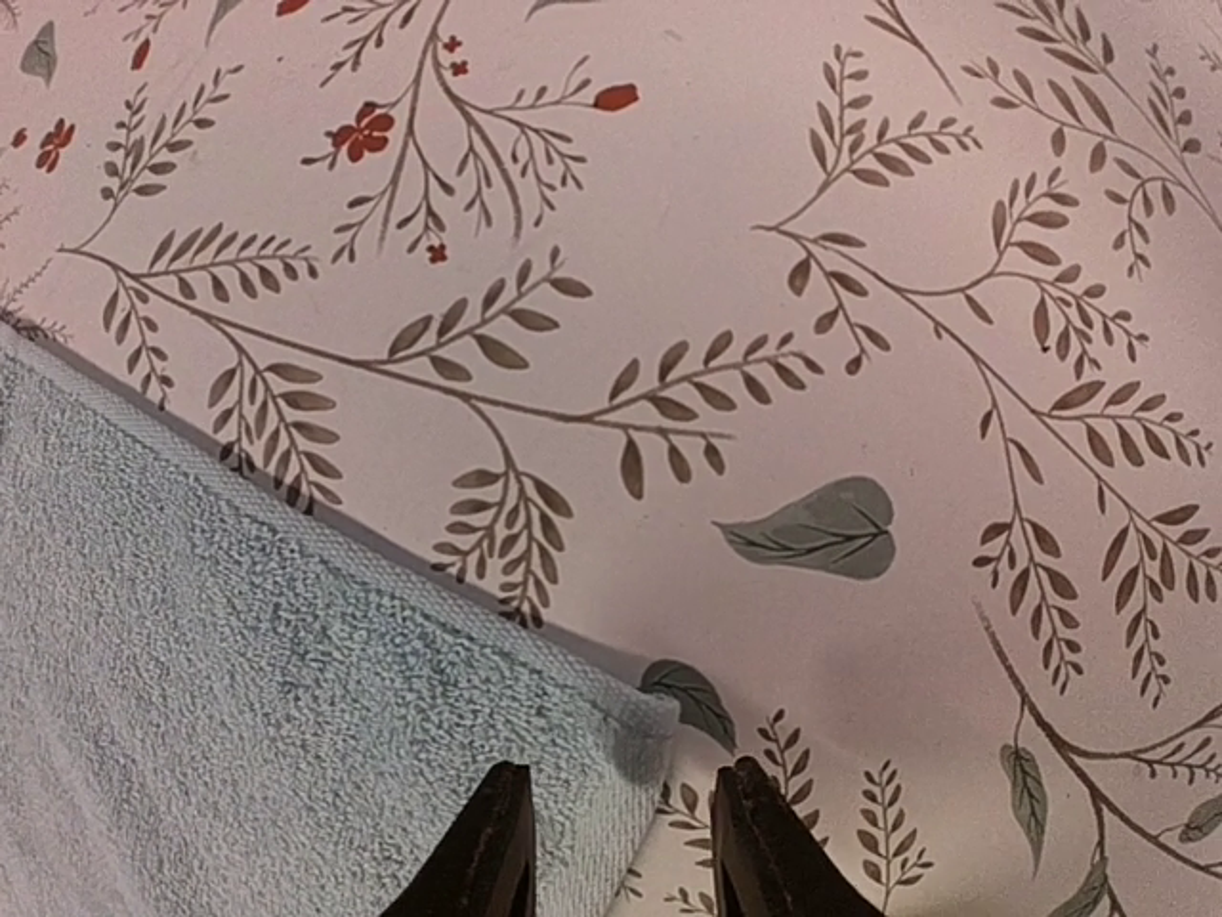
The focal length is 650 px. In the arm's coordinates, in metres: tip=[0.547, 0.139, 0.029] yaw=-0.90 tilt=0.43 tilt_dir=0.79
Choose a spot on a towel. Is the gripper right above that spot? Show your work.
Towel: at (252, 715)
Spot straight below the gripper: (627, 738)
Offset right in the image ~ -0.080 m
Offset up in the image ~ -0.001 m
Image right, in the arm's axes = (cos(yaw), sin(yaw)) = (cos(-0.90), sin(-0.90)) = (0.622, -0.783)
Image up, in the arm's axes = (-sin(yaw), cos(yaw)) = (0.783, 0.622)
Move = offset right * image right + offset up * image up = -0.080 * (0.622, -0.783) + (-0.001) * (0.783, 0.622) = (-0.051, 0.062) m
New position = tip + move = (0.547, 0.139) + (-0.051, 0.062) = (0.496, 0.201) m
Length of the move = sqrt((-0.051)**2 + 0.062**2) = 0.080 m
Lined up (within 0.02 m)? 0.080 >= 0.02, so no
